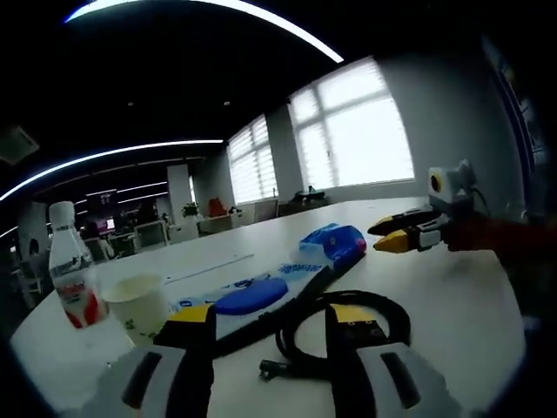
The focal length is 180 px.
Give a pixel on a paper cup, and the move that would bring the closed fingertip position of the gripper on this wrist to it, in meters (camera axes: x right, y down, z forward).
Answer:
[139,300], offset (-0.118, 0.021, -0.006)

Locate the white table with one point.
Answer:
(452, 305)

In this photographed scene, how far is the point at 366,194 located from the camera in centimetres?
215.5

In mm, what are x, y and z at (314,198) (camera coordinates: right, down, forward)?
(536, -301, 2539)

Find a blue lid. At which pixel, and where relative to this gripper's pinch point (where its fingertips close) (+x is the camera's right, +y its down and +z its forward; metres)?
(252, 296), offset (-0.029, 0.050, 0.105)

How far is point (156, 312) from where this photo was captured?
0.129 meters

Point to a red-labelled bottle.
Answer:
(71, 279)

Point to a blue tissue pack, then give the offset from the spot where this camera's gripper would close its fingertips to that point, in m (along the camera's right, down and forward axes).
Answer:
[335, 244], offset (0.110, -0.007, 0.198)

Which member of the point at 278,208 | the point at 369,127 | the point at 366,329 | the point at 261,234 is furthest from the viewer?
the point at 278,208

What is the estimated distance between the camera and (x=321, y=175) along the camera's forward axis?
2.674 meters

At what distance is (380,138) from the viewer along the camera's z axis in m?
1.867

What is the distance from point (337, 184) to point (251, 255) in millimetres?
2297

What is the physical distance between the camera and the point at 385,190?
1.940 m

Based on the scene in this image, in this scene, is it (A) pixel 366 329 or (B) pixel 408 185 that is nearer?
(A) pixel 366 329

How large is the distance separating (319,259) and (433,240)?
0.623ft

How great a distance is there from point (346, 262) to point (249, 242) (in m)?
0.438

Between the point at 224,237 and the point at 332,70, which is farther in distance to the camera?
the point at 332,70

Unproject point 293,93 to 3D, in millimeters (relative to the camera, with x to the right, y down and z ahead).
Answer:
(311, -2271, 2726)

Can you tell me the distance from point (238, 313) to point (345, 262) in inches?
7.87

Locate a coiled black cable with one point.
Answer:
(400, 320)

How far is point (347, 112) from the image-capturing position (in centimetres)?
211.4

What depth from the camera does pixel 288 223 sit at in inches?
39.75

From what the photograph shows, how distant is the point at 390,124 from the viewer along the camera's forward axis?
1718mm
